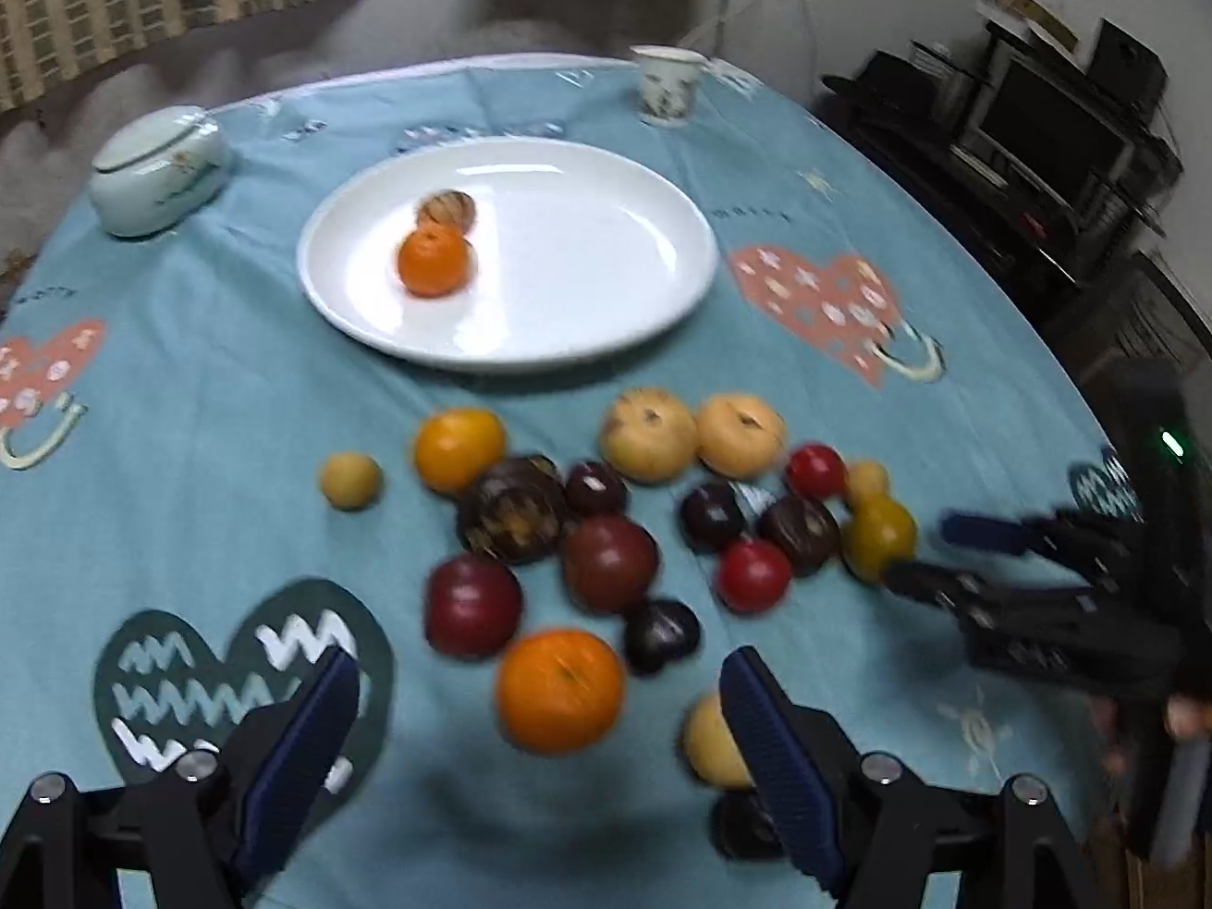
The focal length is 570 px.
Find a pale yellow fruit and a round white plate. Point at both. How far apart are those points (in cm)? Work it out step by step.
Pale yellow fruit: at (349, 479), depth ≈ 23.7 cm
Round white plate: at (591, 253), depth ≈ 34.6 cm
Gap across the image ≈ 19.1 cm
Depth gap = 34.6 - 23.7 = 10.9 cm
Straight-line distance = sqrt(gap across the image^2 + depth gap^2) = sqrt(19.1^2 + 10.9^2) = 22.0 cm
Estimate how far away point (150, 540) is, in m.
0.229
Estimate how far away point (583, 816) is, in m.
0.185
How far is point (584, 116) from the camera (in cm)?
47.9
